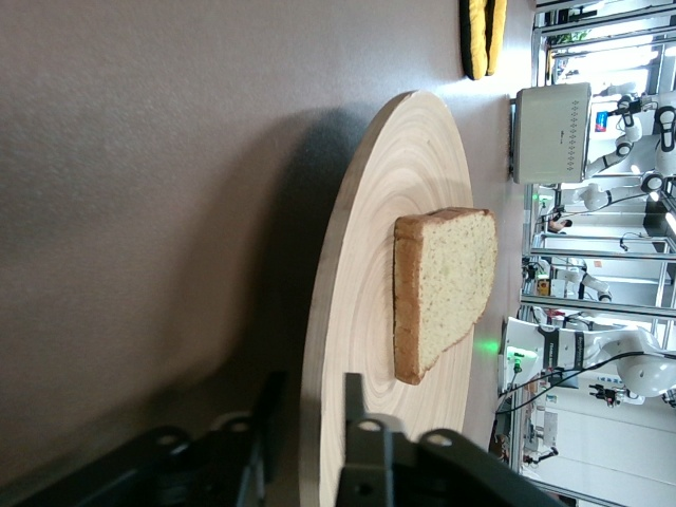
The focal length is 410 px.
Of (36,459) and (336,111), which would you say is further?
(336,111)

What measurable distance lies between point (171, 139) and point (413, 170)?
0.169 meters

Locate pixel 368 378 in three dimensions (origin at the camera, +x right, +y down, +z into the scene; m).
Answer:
(0.016, 0.074, 0.250)

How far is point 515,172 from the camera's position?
110.3 cm

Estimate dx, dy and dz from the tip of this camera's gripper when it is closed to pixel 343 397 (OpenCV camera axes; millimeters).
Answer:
(11, 0, 19)

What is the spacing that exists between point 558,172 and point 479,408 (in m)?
0.640

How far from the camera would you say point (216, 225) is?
15.0cm

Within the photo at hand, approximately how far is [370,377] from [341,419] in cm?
8.3

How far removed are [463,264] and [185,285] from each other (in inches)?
9.26

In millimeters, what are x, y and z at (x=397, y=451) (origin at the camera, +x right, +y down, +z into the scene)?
(16, 54, 114)

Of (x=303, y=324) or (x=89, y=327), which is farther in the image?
(x=303, y=324)

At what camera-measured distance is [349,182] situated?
5.99 inches

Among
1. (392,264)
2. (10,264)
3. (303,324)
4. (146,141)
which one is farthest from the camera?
(392,264)

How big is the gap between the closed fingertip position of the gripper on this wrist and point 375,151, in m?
0.108

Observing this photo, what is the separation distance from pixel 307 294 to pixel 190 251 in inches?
3.15

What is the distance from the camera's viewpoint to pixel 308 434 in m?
0.129

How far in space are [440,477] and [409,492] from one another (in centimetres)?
1.1

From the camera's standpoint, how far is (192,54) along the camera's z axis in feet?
0.449

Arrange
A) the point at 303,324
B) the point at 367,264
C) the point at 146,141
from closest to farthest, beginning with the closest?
1. the point at 146,141
2. the point at 303,324
3. the point at 367,264

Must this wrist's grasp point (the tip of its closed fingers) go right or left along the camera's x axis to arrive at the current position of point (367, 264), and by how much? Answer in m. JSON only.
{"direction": "right", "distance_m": 0.025}

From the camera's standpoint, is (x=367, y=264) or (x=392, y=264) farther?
(x=392, y=264)

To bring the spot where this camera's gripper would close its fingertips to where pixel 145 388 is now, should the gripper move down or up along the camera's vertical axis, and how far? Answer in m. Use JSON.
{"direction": "up", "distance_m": 0.021}

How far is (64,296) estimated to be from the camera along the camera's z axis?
104 millimetres

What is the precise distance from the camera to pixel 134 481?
0.315 feet

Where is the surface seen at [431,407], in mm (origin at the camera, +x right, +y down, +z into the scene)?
(76, 125, 344)

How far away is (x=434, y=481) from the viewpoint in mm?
104

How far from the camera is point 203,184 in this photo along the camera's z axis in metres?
0.144
